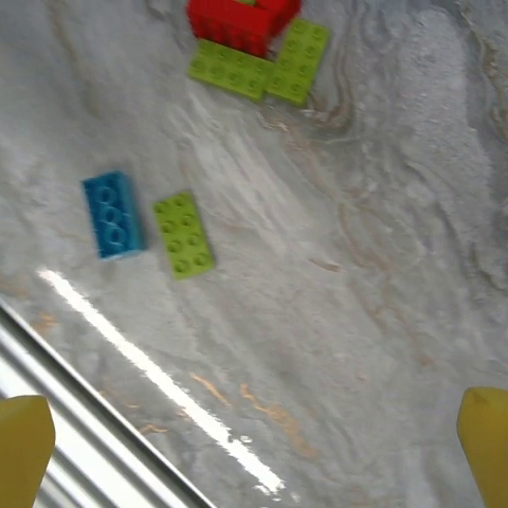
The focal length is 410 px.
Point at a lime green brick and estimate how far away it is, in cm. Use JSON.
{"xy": [178, 221], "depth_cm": 32.3}
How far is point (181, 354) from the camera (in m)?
0.325
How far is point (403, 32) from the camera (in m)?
0.328
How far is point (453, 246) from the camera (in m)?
0.315
